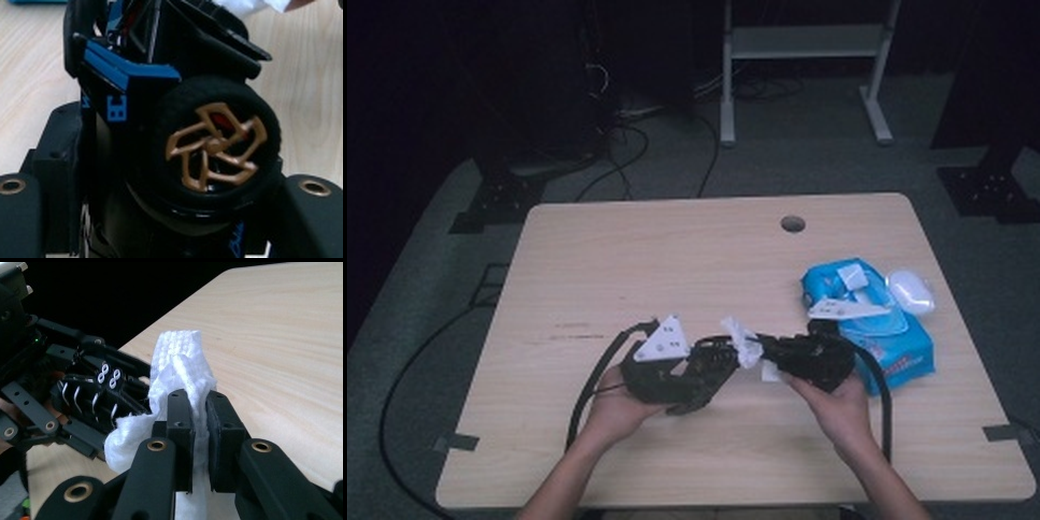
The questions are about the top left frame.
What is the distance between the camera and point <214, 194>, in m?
About 0.071 metres from the camera.
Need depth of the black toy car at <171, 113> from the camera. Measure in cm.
6.4 centimetres, roughly.
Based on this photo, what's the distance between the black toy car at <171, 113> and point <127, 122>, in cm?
The distance is about 1.0 centimetres.
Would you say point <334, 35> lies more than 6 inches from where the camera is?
Yes.
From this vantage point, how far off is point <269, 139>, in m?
Maybe 0.073 metres.
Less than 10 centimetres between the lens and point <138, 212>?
Yes.
